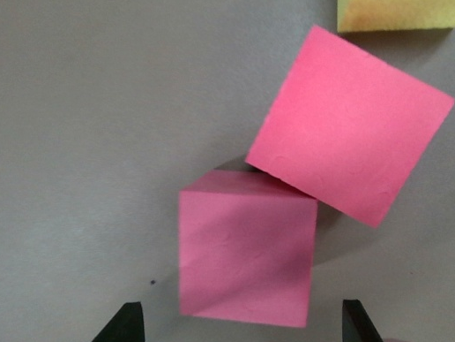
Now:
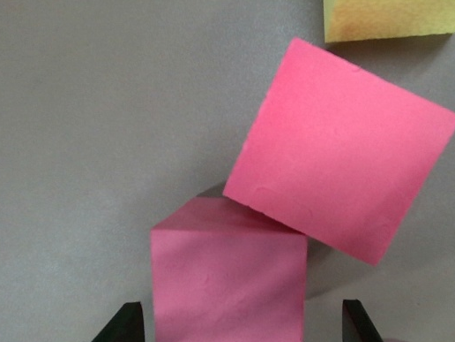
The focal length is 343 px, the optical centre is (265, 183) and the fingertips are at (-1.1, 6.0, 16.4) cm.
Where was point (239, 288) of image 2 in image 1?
[256, 245]
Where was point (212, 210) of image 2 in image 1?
[231, 179]
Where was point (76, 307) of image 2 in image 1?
[98, 268]
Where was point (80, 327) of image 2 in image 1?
[101, 286]
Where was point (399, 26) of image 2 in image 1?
[406, 19]
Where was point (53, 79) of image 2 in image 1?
[83, 56]
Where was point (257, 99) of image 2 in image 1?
[275, 81]
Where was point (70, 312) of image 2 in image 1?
[92, 273]
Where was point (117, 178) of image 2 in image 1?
[141, 150]
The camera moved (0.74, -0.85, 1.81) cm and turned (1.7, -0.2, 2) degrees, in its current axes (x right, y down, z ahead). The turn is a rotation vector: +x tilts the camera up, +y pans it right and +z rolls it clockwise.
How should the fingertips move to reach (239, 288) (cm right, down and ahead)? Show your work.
Same point in image 1: (256, 245)
Lens distortion: small
With the camera's turn undone = (256, 245) rotated by (-1.7, 0.2, -2) degrees = (260, 256)
Parallax in y = 256 - 288 = -32 px
Pixels from centre = 256 - 183 = 73 px
Depth = (focal length * move down - pixels from centre * move ahead) / parallax = (343 * (-0.85) - 73 * 1.81) / (-32) = (-291.55 - 132.13) / (-32) = -423.68 / (-32) = 13.2 cm
Right of the camera = (x - centre x) * depth / focal length = (239 - 265) * 13.2 / 343 = -1.0 cm
Down from the camera = (y - centre y) * depth / focal length = (288 - 183) * 13.2 / 343 = 4.0 cm
Offset = (right, down, depth) - fingertips = (-1.0, 4.0, 13.2) - (-1.1, 6.0, 16.4) = (0.1, -2.0, -3.2) cm
Is that point where the fingertips would close? no
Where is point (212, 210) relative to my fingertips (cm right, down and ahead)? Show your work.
Same point in image 1: (231, 179)
Lens distortion: small
With the camera's turn undone = (231, 179) rotated by (-1.7, 0.2, -2) degrees = (232, 190)
Parallax in x = 232 - 212 = 20 px
Pixels from centre = 232 - 265 = -33 px
Depth = (focal length * move right - pixels from centre * move ahead) / parallax = (343 * 0.74 - (-33) * 1.81) / 20 = (253.82 - (-59.73)) / 20 = 313.55 / 20 = 15.7 cm
Right of the camera = (x - centre x) * depth / focal length = (212 - 265) * 15.7 / 343 = -2.4 cm
Down from the camera = (y - centre y) * depth / focal length = (210 - 183) * 15.7 / 343 = 1.2 cm
Offset = (right, down, depth) - fingertips = (-2.4, 1.2, 15.7) - (-1.1, 6.0, 16.4) = (-1.3, -4.8, -0.7) cm
Is that point where the fingertips would close? no
